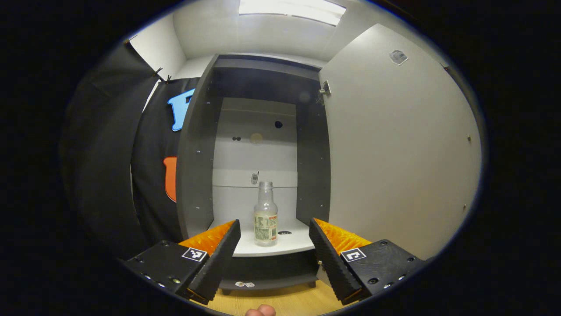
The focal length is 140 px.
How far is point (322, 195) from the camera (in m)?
0.360
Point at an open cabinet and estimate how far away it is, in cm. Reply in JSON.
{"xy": [197, 166], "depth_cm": 31.0}
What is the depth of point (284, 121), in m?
0.600
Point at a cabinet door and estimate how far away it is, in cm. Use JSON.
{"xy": [395, 166], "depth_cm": 16.1}
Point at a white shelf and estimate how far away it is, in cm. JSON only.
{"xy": [289, 243], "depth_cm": 30.9}
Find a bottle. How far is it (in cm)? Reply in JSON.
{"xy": [265, 217], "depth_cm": 30.0}
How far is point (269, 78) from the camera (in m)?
0.385
